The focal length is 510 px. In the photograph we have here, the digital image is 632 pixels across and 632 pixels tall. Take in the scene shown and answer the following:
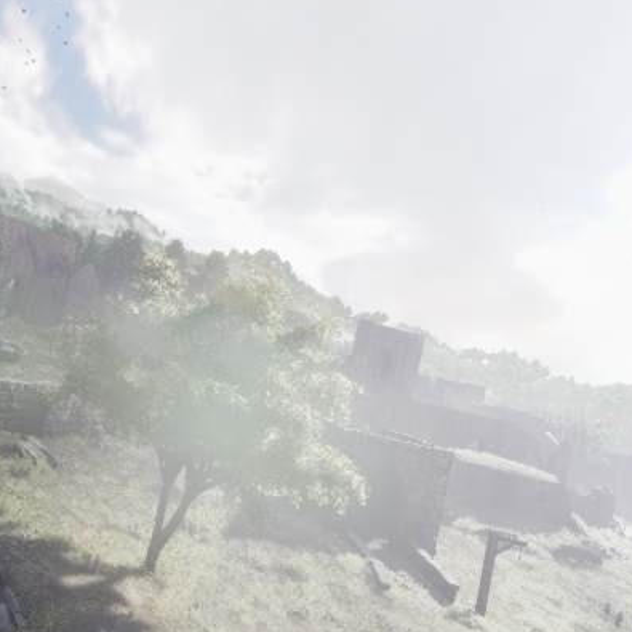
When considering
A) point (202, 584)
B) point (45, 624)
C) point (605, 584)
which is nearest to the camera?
point (45, 624)

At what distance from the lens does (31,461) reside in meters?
18.9

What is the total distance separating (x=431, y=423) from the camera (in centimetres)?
4852

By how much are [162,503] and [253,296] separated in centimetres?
717

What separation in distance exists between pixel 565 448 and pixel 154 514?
42.3 meters

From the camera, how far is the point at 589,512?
5056cm

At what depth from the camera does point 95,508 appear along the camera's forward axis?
18.2 meters

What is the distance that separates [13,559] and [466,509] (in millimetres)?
32201

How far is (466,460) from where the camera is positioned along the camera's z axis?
40663mm

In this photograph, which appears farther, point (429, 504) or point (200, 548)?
point (429, 504)

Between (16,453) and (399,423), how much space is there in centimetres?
3475

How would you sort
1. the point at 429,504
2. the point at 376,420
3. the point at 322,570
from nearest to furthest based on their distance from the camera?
the point at 322,570 → the point at 429,504 → the point at 376,420

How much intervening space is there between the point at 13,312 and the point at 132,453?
105ft

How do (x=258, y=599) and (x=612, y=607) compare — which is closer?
(x=258, y=599)

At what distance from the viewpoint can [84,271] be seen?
53.7 metres

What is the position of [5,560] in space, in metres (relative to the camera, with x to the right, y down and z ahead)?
(-8.20, 6.50, 12.42)

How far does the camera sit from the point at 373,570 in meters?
20.3

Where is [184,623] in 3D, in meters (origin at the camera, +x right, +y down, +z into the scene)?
(-3.58, 8.30, 13.36)

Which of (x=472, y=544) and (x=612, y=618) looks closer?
(x=612, y=618)

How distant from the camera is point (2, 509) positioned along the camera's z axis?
1504cm

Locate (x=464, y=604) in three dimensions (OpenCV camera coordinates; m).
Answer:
(6.14, 12.34, 23.00)

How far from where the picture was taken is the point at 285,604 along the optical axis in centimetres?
1682

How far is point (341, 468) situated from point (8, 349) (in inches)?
1197
